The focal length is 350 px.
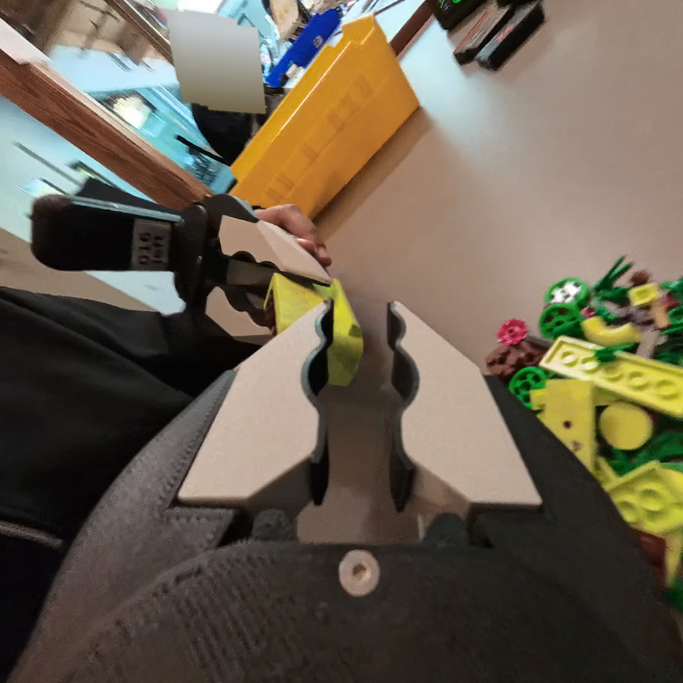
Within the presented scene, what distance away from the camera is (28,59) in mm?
1400

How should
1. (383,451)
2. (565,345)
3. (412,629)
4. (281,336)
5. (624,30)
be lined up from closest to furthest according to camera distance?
(412,629) < (281,336) < (565,345) < (383,451) < (624,30)

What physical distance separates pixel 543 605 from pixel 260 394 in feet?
0.22

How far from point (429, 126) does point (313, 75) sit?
0.28 meters

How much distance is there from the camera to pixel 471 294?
0.21m

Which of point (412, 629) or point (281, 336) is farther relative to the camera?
point (281, 336)

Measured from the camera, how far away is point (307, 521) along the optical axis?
21.4 cm

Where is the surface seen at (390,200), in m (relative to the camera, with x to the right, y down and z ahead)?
(0.050, -0.144, 0.345)

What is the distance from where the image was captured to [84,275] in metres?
3.25

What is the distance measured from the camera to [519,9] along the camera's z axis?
34.3 centimetres

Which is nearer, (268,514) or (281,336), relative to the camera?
(268,514)

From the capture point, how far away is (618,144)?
18.0 cm

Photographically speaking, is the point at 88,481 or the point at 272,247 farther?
the point at 88,481

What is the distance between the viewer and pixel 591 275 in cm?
15.7

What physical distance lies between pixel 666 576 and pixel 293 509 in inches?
4.02

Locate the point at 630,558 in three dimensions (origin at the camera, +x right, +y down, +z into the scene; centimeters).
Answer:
(4.6, 3.5, 5.4)

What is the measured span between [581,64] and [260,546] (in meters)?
0.34

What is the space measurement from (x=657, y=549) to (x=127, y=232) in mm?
308

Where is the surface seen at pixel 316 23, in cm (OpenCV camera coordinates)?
(-11.8, -148.7, 158.8)

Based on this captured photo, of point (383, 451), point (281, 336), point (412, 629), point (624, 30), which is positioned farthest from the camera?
point (624, 30)

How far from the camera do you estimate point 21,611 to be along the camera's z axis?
19.3 centimetres

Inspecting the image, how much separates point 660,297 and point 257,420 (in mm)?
158

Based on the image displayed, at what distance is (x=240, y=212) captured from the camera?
220 millimetres
